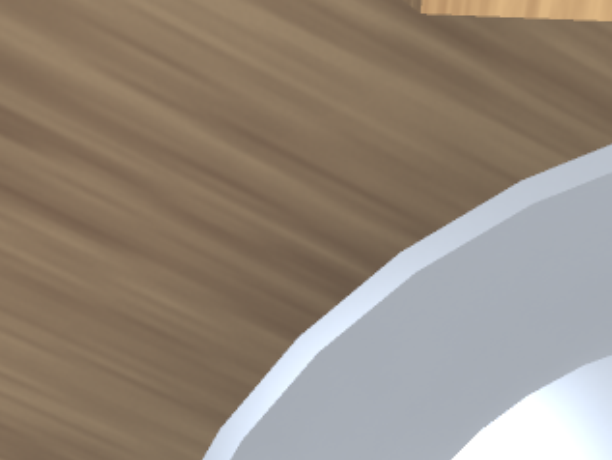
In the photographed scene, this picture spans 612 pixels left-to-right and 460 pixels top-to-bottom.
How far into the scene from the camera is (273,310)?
0.485ft

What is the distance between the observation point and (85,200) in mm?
140

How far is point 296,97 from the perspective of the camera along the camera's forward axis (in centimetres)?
13.8

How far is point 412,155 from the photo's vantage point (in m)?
0.142

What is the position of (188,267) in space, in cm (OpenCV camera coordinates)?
(-1.6, 0.5, 14.5)

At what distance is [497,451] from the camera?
0.506 ft

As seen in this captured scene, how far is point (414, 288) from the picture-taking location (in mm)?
123

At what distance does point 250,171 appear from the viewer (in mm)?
141

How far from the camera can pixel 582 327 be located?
0.145m

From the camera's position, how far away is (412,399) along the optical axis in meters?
0.142
